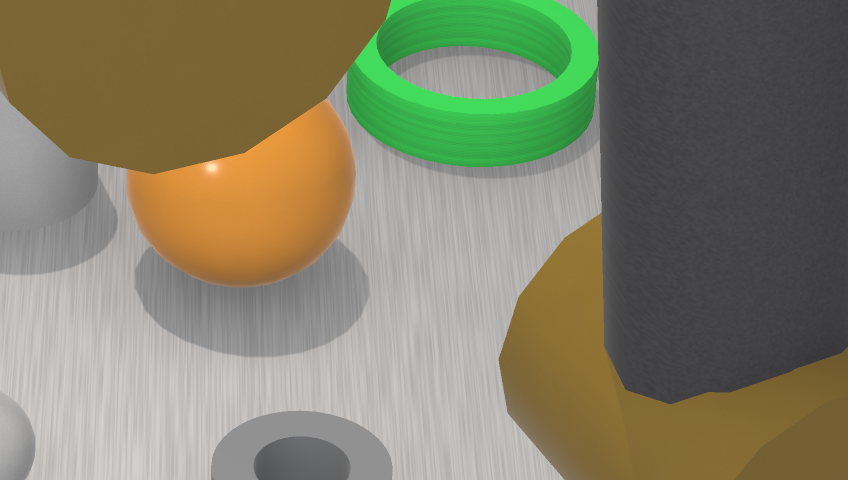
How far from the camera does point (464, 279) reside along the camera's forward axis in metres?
1.272

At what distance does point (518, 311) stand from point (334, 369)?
9.38 inches

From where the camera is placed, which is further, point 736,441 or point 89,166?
point 89,166

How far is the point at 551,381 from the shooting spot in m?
0.981

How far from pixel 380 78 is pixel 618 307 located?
0.407 metres

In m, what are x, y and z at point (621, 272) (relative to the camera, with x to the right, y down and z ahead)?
(0.053, 0.009, 0.932)

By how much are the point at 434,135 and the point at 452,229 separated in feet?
0.153

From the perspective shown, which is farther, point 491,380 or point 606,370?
point 491,380

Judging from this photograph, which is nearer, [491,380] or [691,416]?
[691,416]

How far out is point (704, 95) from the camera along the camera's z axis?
2.871 ft

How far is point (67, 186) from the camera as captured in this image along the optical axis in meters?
1.282

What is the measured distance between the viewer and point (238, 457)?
1.151m

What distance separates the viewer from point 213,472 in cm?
114.4

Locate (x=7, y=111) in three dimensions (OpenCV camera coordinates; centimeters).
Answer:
(-14.9, -4.6, 125.2)

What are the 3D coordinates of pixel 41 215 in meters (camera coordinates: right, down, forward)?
(-0.140, -0.009, 1.282)

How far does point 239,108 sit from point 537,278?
25.7 cm

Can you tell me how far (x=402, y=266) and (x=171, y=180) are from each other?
0.104 meters

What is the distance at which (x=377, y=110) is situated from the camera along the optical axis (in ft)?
4.388

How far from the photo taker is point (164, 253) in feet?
4.064

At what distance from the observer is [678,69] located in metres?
0.873

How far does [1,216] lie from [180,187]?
0.093 metres
